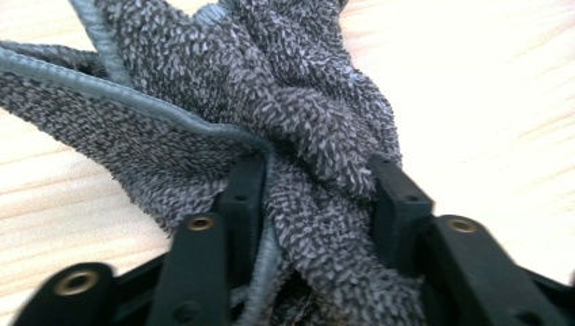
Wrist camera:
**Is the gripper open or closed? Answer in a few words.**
Closed on the cloth

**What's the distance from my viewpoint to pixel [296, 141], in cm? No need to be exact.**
9 centimeters

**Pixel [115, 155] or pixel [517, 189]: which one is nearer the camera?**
pixel [115, 155]

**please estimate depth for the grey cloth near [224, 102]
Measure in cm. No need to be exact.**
9 centimeters

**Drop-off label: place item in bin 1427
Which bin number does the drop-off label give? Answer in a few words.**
Bin 1427

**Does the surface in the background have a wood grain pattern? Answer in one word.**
Yes

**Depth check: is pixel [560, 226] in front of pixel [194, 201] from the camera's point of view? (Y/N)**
N

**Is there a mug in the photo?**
No, there is no mug in view.

